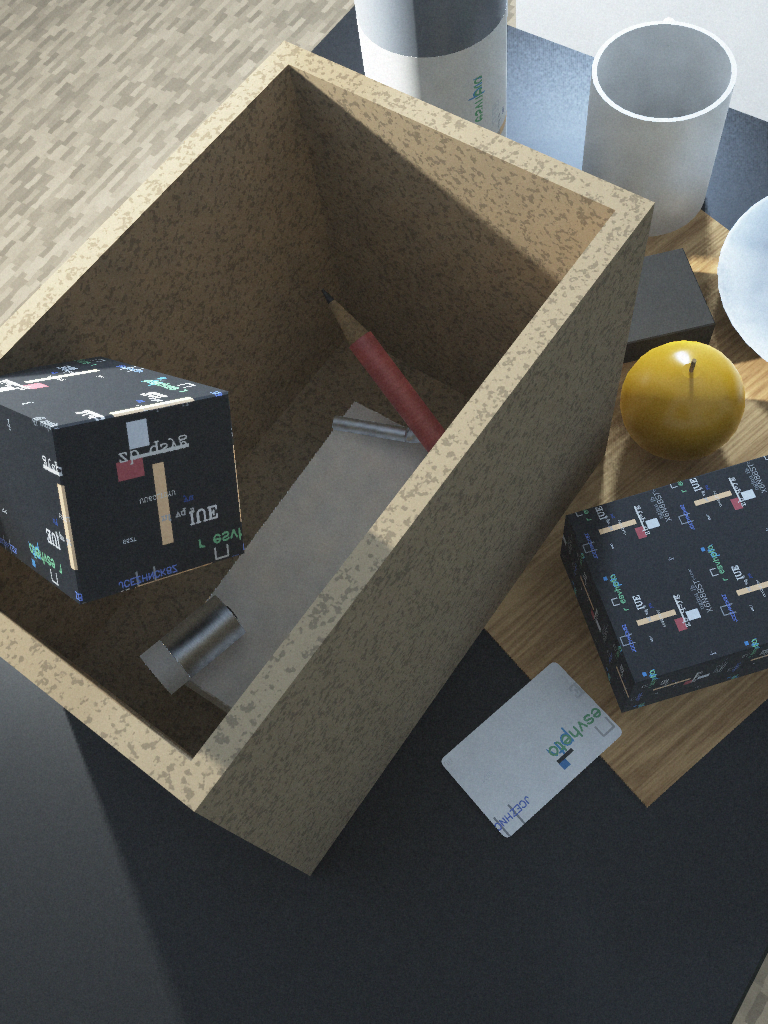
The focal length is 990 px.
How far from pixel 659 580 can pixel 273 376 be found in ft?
0.856

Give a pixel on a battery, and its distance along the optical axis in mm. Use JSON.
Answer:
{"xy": [193, 644], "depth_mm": 507}

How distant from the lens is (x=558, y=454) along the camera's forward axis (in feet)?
1.650

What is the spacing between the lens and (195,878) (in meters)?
0.531

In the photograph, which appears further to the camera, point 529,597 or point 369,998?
point 529,597

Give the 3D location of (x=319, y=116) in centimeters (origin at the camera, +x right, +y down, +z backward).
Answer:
(-3.2, -19.5, -48.9)

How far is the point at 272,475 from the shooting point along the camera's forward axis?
625 millimetres

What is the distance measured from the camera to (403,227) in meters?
0.523

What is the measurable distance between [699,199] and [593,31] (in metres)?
0.478

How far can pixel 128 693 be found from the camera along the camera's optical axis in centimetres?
57.4

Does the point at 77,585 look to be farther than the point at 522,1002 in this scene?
No

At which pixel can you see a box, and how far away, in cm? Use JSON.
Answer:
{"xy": [115, 475], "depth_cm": 34.6}

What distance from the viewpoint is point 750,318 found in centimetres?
62.5

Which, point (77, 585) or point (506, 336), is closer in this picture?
point (77, 585)

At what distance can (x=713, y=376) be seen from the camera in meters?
0.553

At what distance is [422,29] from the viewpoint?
542 millimetres

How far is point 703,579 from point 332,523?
0.201 meters

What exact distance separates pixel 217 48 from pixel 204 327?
5.520ft

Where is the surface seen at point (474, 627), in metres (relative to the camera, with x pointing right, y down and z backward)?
(0.050, 0.064, -0.549)
